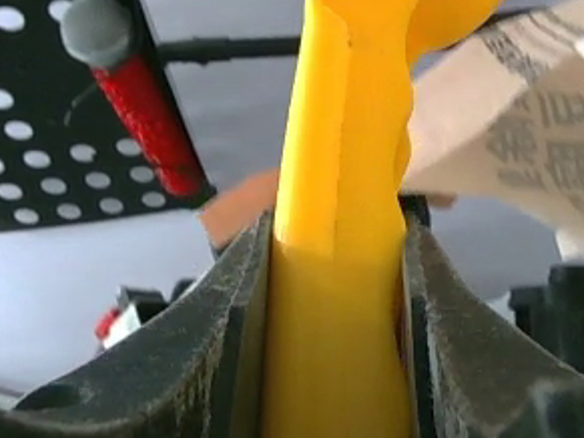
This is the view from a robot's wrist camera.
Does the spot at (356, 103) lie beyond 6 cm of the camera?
Yes
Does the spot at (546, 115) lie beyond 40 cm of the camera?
No
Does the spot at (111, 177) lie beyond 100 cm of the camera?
No
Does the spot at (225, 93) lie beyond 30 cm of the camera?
Yes
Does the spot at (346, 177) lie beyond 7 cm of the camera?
Yes
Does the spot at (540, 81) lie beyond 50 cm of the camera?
No
